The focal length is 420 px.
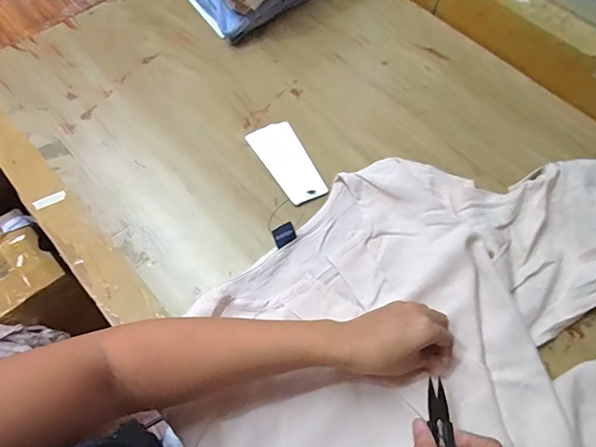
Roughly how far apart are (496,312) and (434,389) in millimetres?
109

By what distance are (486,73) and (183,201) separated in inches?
17.65

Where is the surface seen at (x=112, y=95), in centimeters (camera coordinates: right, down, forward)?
(-24.9, -17.2, 55.7)

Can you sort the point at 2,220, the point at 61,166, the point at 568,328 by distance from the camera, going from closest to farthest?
the point at 568,328 → the point at 61,166 → the point at 2,220

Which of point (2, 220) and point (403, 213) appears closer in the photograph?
point (403, 213)

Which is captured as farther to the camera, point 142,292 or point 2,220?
point 2,220

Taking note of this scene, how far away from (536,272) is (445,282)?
10.3cm

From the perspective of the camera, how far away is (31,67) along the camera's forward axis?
1.866ft

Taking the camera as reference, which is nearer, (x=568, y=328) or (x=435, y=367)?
(x=435, y=367)

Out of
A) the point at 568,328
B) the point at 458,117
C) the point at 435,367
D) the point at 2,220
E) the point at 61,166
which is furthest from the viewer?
the point at 2,220

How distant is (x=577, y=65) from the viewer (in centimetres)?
52.5

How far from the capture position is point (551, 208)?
18.51 inches

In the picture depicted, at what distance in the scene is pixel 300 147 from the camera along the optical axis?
20.39 inches

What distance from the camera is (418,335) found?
350 mm

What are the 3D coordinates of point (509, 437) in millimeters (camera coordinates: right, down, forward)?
(184, 186, 360)

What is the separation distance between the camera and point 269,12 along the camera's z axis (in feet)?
1.972

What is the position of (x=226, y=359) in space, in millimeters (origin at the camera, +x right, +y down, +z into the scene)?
(-56, 106, 323)

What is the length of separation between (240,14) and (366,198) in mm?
313

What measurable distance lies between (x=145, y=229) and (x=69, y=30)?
359mm

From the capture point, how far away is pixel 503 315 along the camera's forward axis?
1.350 ft

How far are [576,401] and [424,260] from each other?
184mm

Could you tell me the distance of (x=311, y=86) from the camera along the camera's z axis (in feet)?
1.865

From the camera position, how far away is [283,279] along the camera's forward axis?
44.0 centimetres
